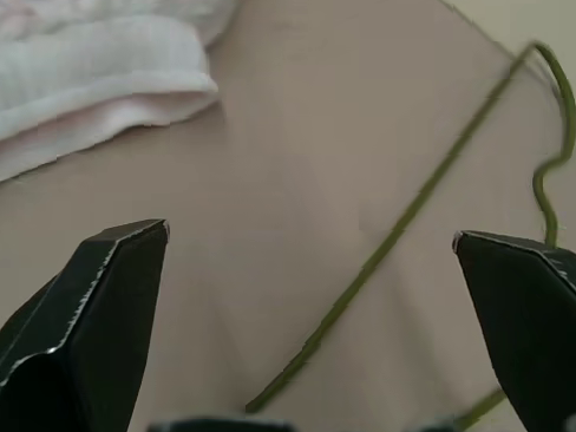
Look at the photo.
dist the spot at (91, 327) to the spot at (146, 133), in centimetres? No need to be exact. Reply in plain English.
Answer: They're about 13cm apart.
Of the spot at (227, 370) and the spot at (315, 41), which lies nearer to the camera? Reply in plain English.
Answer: The spot at (227, 370) is in front.
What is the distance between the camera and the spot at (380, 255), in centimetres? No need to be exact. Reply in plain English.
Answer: Close to 19cm.
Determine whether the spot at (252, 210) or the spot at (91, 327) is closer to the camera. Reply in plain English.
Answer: That would be the spot at (91, 327).
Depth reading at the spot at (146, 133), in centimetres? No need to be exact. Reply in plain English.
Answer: It's about 18cm away.
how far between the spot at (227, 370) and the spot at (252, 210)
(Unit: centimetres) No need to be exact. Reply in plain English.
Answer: That's roughly 6cm.
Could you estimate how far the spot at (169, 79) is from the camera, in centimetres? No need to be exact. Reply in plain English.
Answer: Approximately 17cm.
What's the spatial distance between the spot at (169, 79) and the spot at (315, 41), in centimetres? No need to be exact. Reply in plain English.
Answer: 8cm or so.
